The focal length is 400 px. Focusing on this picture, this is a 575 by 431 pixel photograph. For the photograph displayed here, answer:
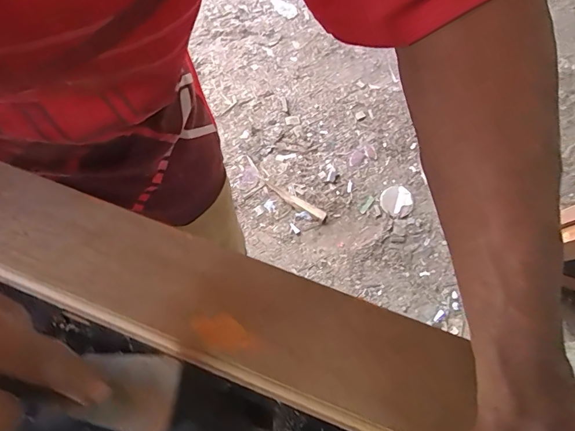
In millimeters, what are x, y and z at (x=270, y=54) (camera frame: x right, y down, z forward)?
(-59, -573, 1440)

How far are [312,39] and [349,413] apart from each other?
1.441 meters

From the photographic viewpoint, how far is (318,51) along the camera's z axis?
4.750 feet

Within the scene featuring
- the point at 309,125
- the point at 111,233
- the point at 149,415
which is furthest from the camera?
the point at 309,125

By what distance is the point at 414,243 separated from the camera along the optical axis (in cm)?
119.0

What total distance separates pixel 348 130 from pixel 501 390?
115.8cm

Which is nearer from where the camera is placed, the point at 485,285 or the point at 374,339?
the point at 485,285

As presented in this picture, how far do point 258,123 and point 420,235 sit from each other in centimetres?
62.1

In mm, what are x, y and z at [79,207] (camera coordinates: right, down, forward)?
(-155, -6, 301)

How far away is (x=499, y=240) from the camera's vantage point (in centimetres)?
20.6

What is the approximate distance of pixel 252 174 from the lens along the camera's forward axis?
1280 mm

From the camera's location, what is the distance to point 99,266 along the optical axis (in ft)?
0.926

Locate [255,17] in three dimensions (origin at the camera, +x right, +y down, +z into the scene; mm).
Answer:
(-119, -734, 1495)

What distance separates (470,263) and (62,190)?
0.945 ft

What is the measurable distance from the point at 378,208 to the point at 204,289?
1.006m

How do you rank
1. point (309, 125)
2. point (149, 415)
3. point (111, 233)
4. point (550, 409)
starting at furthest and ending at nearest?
1. point (309, 125)
2. point (111, 233)
3. point (149, 415)
4. point (550, 409)

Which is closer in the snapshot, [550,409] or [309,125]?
[550,409]

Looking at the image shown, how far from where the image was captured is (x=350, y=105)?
1338 mm

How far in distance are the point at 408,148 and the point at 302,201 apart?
0.380m

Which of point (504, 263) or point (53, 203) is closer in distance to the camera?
point (504, 263)

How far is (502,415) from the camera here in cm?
20.8

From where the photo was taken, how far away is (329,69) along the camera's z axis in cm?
141.5

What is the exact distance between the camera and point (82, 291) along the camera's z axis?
0.275 m
